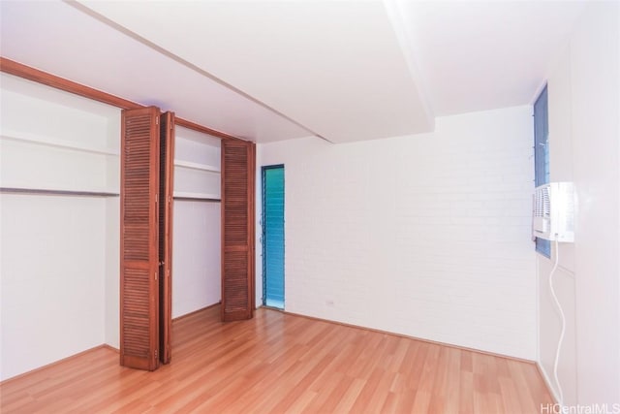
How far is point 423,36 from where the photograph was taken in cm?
182

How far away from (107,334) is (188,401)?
5.08 ft

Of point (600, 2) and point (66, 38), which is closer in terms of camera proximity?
point (600, 2)

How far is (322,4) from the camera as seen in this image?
4.31 ft

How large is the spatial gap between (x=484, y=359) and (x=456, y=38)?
9.47ft

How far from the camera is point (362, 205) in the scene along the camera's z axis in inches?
147

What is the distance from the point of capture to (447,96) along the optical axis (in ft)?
8.98

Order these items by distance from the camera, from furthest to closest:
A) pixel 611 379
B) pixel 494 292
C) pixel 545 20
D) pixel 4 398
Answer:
pixel 494 292
pixel 4 398
pixel 545 20
pixel 611 379

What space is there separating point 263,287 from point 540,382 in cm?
339

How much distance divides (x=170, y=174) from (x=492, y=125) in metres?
3.28

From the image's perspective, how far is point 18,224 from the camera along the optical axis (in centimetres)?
257

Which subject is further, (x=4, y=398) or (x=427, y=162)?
(x=427, y=162)

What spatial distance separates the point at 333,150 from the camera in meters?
3.96

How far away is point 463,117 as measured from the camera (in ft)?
10.4

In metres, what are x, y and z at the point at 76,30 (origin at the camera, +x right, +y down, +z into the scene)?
(-1.36, -1.03, 1.71)

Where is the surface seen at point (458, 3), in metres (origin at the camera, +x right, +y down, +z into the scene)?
(0.77, -1.06, 1.53)

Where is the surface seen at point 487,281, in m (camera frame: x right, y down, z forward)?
(1.83, 0.77, 3.03)

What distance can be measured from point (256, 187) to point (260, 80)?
100 inches

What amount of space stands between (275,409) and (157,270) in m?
1.58

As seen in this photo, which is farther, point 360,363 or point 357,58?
point 360,363

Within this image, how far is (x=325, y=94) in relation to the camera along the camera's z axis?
2.30 metres

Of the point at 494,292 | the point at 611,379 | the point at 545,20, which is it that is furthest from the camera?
the point at 494,292

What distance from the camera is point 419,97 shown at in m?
2.36
